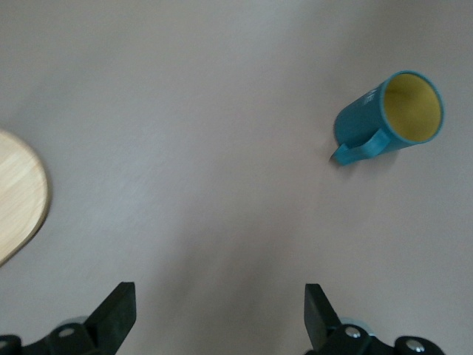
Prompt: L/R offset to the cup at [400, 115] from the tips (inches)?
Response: Right: 7.9 inches

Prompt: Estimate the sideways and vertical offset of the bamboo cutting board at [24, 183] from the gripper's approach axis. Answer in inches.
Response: Left: 8.1 inches, then up: 1.9 inches

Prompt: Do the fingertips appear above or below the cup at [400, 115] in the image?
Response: Below

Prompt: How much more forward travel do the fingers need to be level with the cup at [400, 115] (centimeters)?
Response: Roughly 18.2 centimeters

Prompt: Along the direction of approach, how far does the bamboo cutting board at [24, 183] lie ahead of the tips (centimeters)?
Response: Roughly 12.5 centimeters

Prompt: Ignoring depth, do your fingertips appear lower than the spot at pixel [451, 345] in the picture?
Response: No

